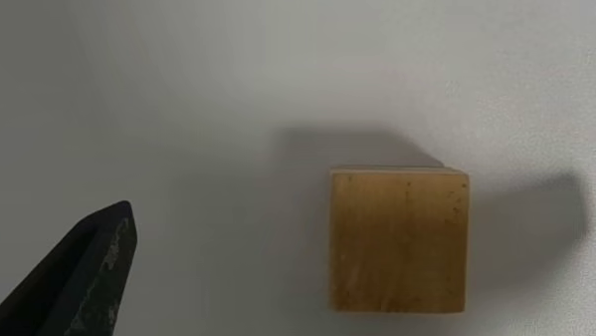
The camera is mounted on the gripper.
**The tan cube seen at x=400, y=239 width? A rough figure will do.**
1 in.

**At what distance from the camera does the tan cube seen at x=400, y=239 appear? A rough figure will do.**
5 in.

